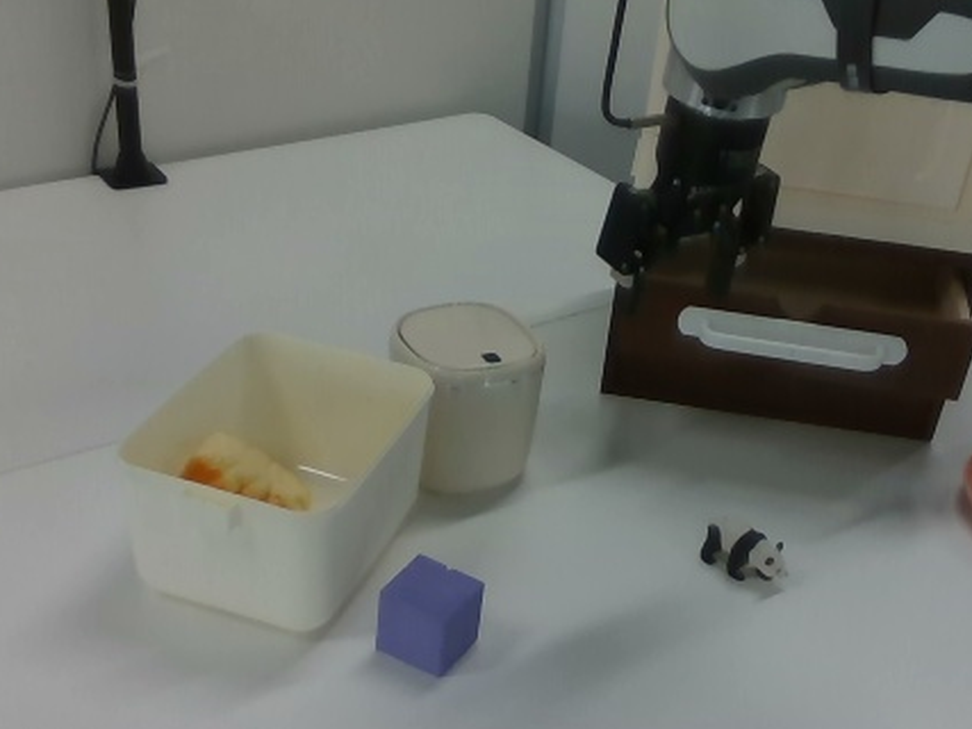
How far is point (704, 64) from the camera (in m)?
0.807
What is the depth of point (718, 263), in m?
1.086
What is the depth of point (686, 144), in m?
0.967
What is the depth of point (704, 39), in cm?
79.5
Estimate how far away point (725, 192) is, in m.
1.020
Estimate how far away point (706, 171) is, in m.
0.972
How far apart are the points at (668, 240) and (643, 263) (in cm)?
2.4
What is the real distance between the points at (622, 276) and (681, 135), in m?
0.117
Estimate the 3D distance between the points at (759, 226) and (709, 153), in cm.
11.8
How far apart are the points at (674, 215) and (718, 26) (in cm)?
23.1
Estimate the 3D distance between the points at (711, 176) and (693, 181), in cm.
1.3
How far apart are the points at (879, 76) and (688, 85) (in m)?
0.229
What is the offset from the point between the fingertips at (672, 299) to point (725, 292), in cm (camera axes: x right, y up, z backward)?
4.3, 0.7, -1.3
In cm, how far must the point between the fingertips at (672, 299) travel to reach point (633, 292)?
5.4
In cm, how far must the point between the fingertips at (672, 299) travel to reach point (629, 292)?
5.5
